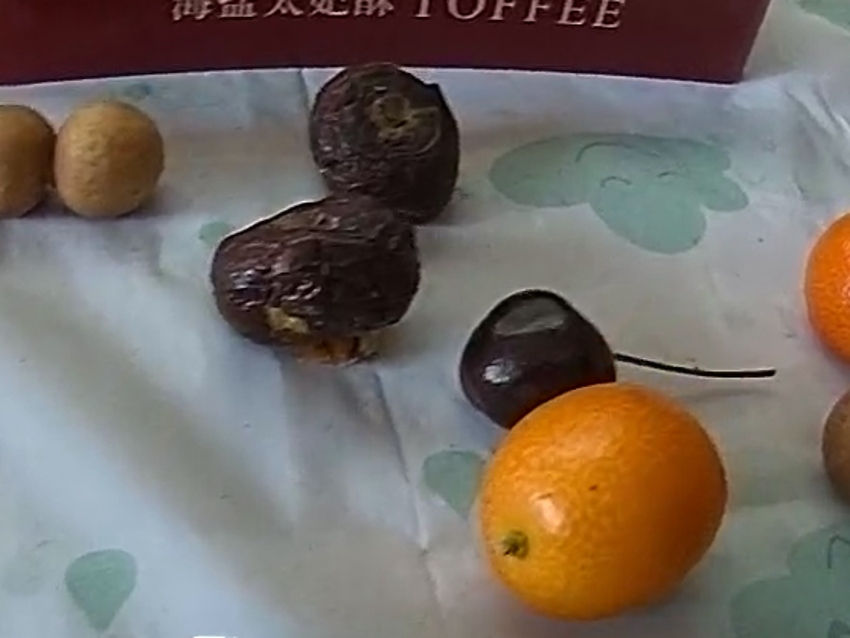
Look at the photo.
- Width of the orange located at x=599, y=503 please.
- 3.9 cm
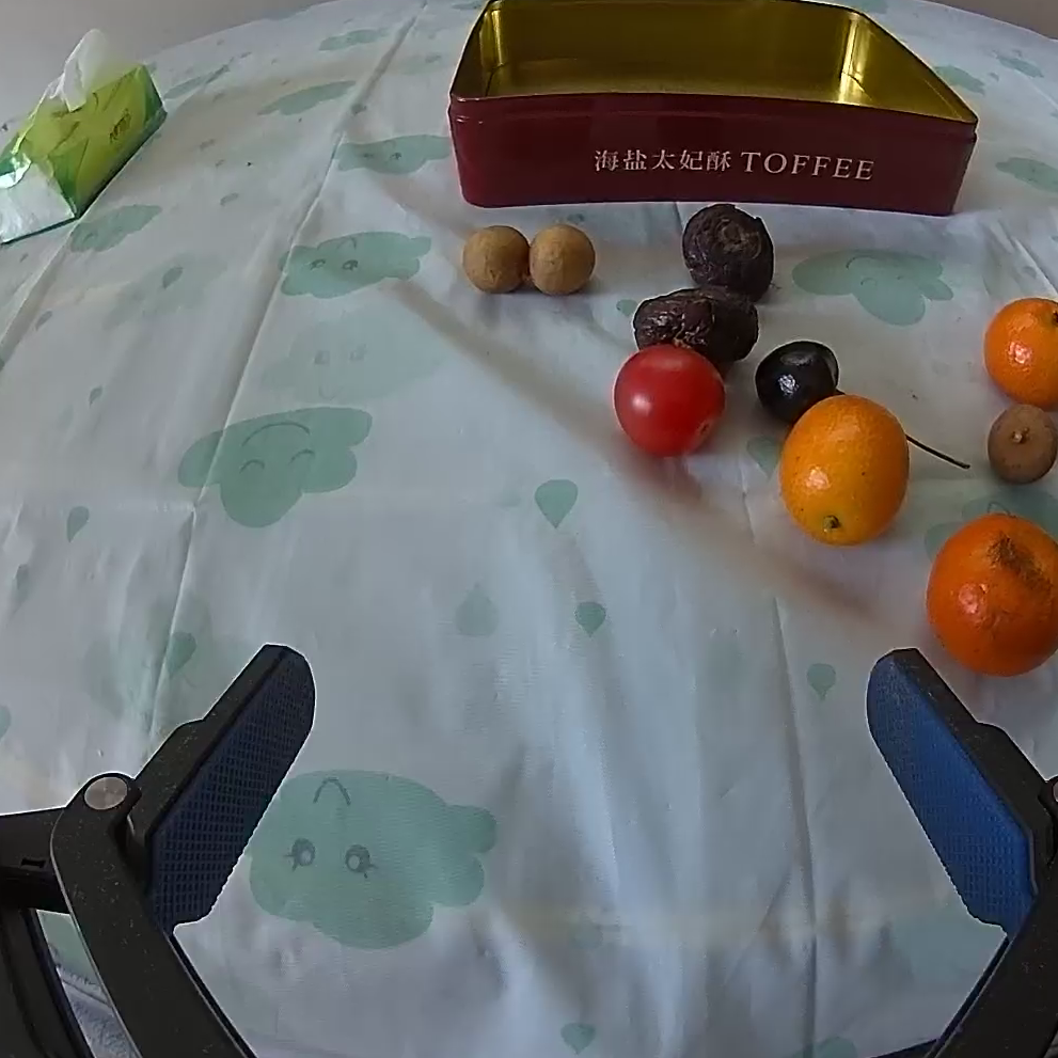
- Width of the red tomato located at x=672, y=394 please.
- 3.0 cm
